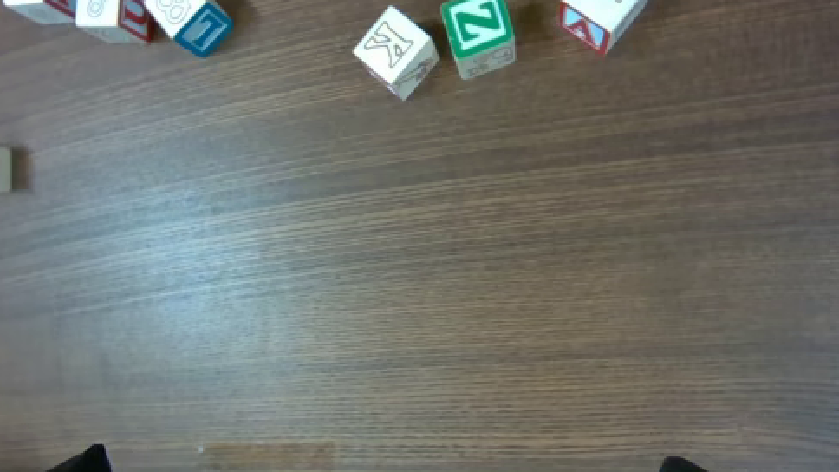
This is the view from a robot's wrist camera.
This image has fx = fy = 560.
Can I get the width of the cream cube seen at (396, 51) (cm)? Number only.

3.6

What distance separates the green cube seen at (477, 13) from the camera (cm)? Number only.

27.0

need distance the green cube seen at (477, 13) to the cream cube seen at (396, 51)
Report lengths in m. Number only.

0.043

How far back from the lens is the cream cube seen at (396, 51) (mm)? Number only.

280

